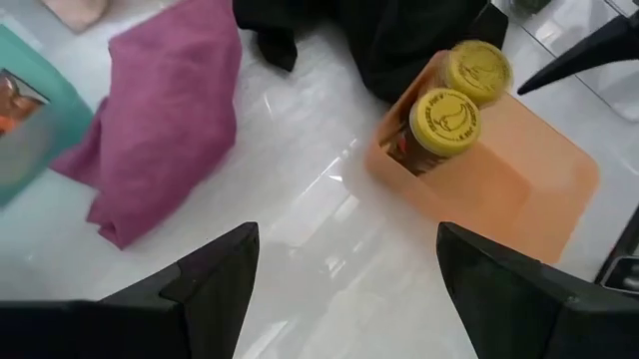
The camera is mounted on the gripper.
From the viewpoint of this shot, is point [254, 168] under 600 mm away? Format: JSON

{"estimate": true}

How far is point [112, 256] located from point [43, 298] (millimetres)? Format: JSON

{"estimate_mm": 59}

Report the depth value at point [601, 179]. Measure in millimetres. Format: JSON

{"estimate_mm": 373}

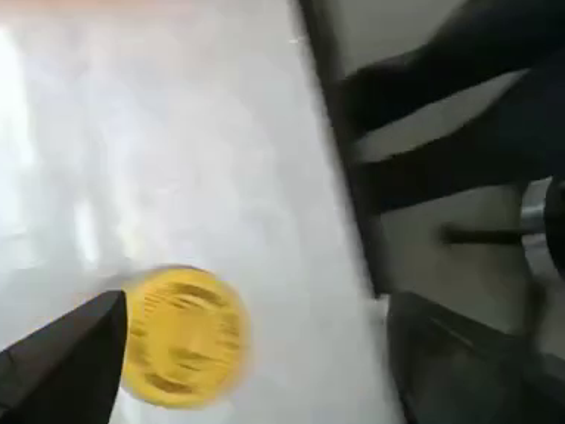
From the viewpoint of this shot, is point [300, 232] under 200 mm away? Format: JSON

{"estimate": false}

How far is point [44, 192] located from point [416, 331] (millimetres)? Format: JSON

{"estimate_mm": 216}

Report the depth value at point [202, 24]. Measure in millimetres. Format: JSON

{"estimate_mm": 305}

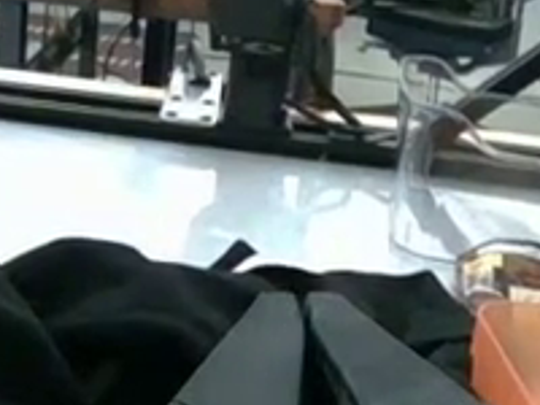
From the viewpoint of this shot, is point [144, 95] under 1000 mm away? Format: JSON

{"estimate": true}

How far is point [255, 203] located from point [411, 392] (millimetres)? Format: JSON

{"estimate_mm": 576}

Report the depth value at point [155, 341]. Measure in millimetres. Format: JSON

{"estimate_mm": 349}

